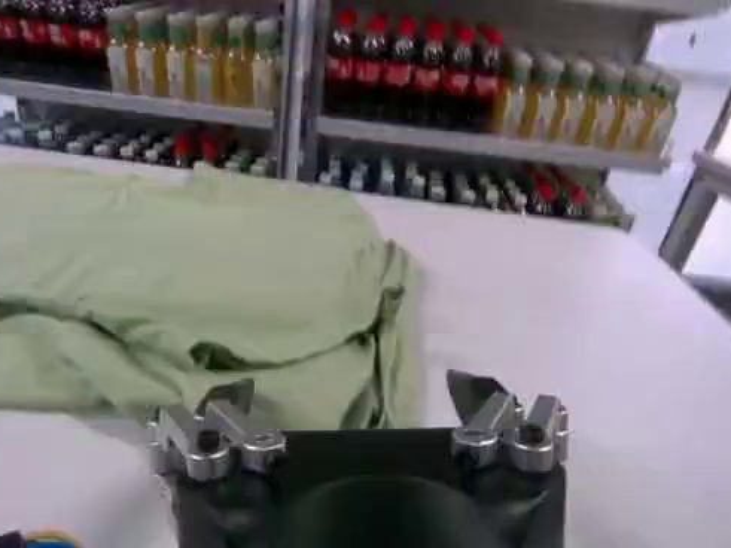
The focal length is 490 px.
**The spot at pixel (286, 383) is how far from the camera?
1) 278 millimetres 2) 592 millimetres**
1

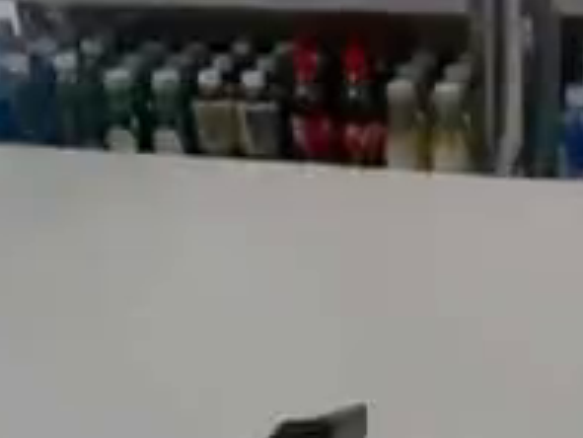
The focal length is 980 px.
**The spot at pixel (575, 196) is how far from the camera?
1) 170 millimetres 2) 257 millimetres 3) 592 millimetres 4) 390 millimetres**
3

